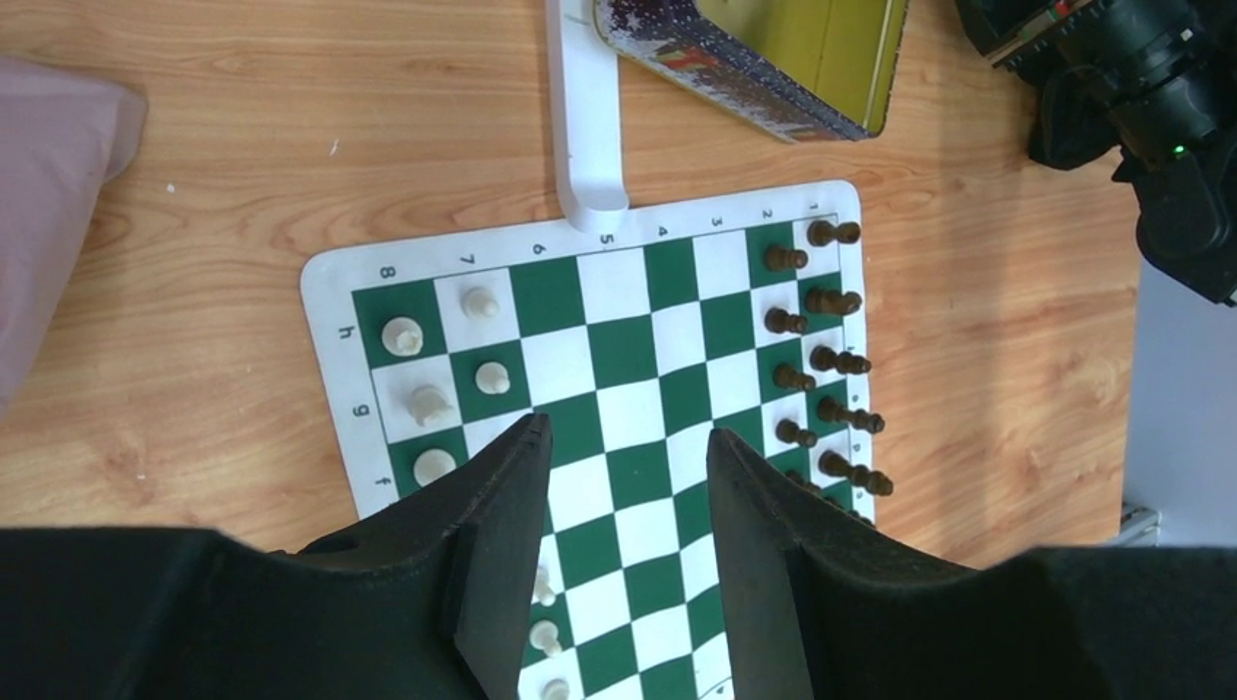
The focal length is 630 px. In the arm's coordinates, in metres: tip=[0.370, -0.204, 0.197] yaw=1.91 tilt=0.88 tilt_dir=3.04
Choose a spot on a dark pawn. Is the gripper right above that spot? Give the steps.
Dark pawn: at (821, 232)
Going straight down, the gripper lands at: (460, 358)
Offset right in the image ≈ 0.222 m
Offset up in the image ≈ 0.073 m
Image right, in the arm's axes = (cos(yaw), sin(yaw)) = (cos(1.91), sin(1.91)) = (-0.333, 0.943)
Image up, in the arm's axes = (-sin(yaw), cos(yaw)) = (-0.943, -0.333)
Move = offset right · image right + offset up · image up = 0.222 · (-0.333, 0.943) + 0.073 · (-0.943, -0.333) = (-0.143, 0.185) m
Goal = tip + move = (0.370, -0.204) + (-0.143, 0.185) = (0.227, -0.019) m
Length of the move = √((-0.143)² + 0.185²) = 0.234 m
Lined up (within 0.02 m)? 0.234 ≥ 0.02, so no
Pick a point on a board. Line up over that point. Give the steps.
Board: at (629, 339)
Going straight down, the gripper lands at: (460, 358)
Offset right in the image ≈ 0.092 m
Offset up in the image ≈ 0.008 m
Image right, in the arm's axes = (cos(yaw), sin(yaw)) = (cos(1.91), sin(1.91)) = (-0.333, 0.943)
Image up, in the arm's axes = (-sin(yaw), cos(yaw)) = (-0.943, -0.333)
Move = offset right · image right + offset up · image up = 0.092 · (-0.333, 0.943) + 0.008 · (-0.943, -0.333) = (-0.038, 0.084) m
Goal = tip + move = (0.370, -0.204) + (-0.038, 0.084) = (0.332, -0.120) m
Length of the move = √((-0.038)² + 0.084²) = 0.092 m
Lined up already (within 0.02 m)? 0.092 ≥ 0.02, so no
